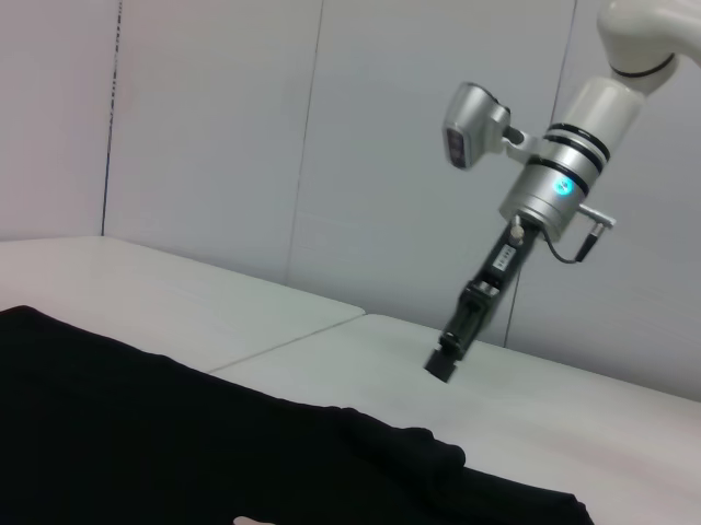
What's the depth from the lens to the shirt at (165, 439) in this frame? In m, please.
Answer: 0.513
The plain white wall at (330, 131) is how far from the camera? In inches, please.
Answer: 38.7
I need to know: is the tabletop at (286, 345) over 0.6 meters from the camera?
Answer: Yes
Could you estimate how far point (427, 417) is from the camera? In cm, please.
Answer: 63.7
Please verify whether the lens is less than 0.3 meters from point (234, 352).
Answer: No
